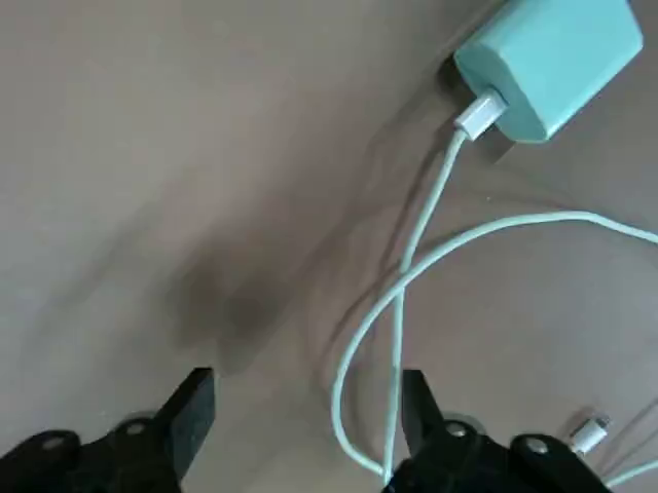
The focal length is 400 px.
Query: What's the remaining forward stroke to the small connector near (x=588, y=430)?
[a] 2.2 inches [b] 4.8 inches [c] 3.3 inches
Result: [a] 2.2 inches
Query: Relative to the hand, does the small connector near (x=588, y=430) fall on the left or right?
[a] left [b] right
Result: [b] right
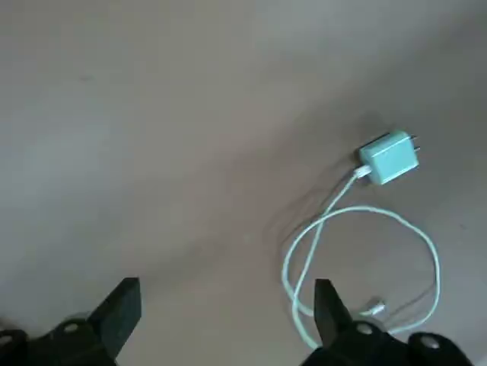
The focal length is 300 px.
Query: What's the remaining forward stroke to the charger?
[a] 9.4 inches [b] 6.1 inches
Result: [b] 6.1 inches
Query: Relative to the hand, does the charger fall on the left or right?
[a] left [b] right
Result: [b] right
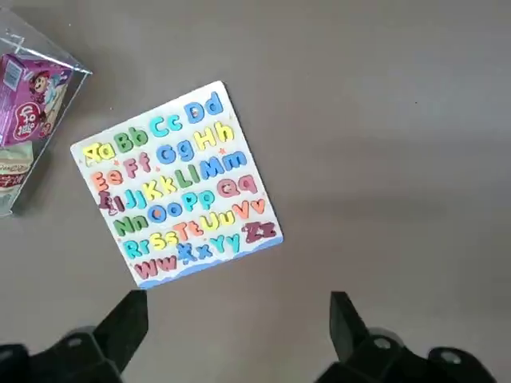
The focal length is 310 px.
Query: What's the remaining forward stroke to the alphabet puzzle board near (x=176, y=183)?
[a] 15.8 inches [b] 3.0 inches [c] 9.0 inches [d] 5.2 inches
Result: [a] 15.8 inches
Query: Relative to the hand, does the alphabet puzzle board fall on the left or right?
[a] right [b] left
Result: [b] left
